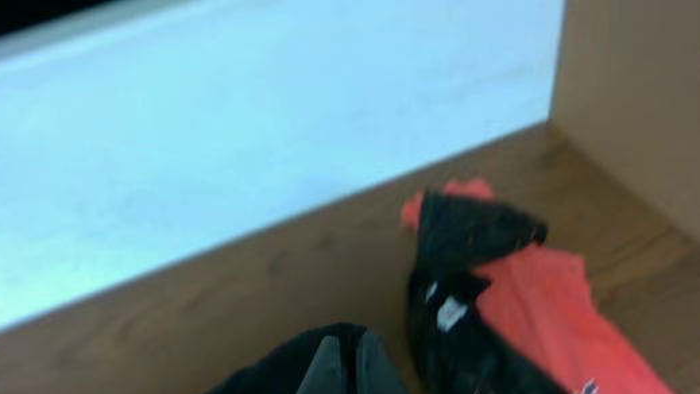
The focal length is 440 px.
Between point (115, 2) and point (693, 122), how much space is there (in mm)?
694

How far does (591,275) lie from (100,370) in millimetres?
680

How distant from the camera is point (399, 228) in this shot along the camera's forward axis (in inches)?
27.01

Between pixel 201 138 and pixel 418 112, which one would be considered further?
pixel 418 112

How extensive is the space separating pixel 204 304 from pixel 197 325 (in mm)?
35

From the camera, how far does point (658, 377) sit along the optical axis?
1.540 feet

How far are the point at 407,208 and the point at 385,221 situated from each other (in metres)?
0.042

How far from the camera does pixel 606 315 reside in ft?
1.729

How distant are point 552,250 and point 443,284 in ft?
0.555

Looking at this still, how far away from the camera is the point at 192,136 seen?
0.582 m

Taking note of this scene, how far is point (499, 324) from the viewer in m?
0.525

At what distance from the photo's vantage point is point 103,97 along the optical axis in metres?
0.512

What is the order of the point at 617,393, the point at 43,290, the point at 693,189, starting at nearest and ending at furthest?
the point at 617,393, the point at 693,189, the point at 43,290

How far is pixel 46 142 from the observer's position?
522 millimetres

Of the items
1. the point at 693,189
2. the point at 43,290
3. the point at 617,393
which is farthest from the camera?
the point at 43,290

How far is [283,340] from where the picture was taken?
585mm

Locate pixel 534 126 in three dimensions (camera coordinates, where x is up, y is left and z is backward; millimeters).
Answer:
(126, -331, -786)

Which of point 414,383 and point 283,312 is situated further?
point 283,312

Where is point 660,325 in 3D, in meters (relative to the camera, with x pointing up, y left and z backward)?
(-0.152, -0.365, -0.508)

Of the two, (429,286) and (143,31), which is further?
(429,286)

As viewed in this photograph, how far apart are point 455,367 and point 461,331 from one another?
0.042 meters

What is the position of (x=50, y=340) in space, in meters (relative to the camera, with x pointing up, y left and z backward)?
(-0.219, 0.455, -0.652)

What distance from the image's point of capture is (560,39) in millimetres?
682
